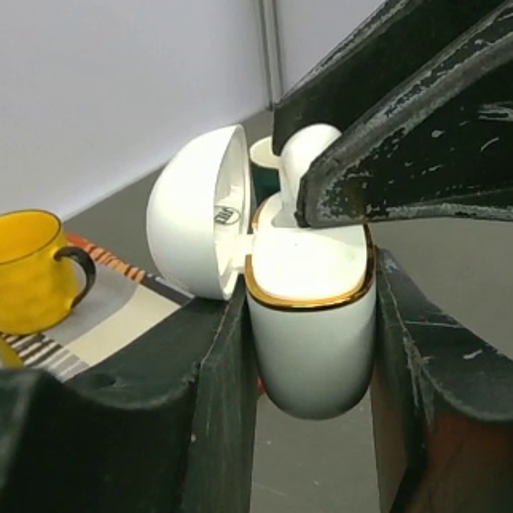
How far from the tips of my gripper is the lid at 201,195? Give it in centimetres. 5.4
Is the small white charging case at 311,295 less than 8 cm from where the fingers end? Yes.
